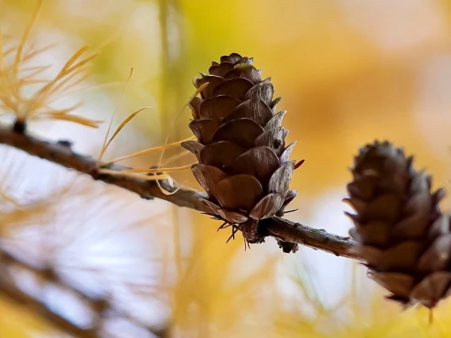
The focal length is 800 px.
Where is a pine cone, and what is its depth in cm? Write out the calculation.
Pixel: (241, 146)
Edges: (226, 57), (255, 241)
Apparent size = sqrt((255 - 226)**2 + (241 - 57)**2) = 186 px
True size ~ 3.4 cm
Depth = focal length * true size / apparent size = 800 * 3.4 / 186 = 14.6 cm
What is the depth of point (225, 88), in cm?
14.9
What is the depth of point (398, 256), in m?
0.14
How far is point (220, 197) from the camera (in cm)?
14.4
